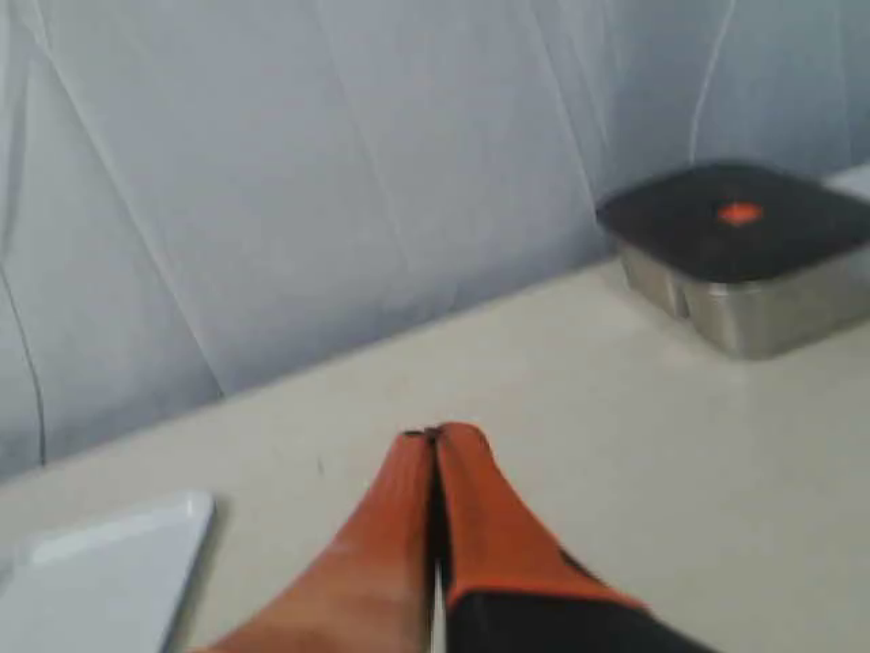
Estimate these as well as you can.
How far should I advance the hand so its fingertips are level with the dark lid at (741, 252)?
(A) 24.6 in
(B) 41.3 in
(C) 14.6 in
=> C
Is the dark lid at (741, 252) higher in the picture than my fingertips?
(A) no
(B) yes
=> B
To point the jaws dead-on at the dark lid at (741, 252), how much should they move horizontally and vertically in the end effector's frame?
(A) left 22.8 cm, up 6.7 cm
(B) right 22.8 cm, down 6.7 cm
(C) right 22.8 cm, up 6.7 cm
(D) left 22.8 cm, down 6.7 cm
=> B
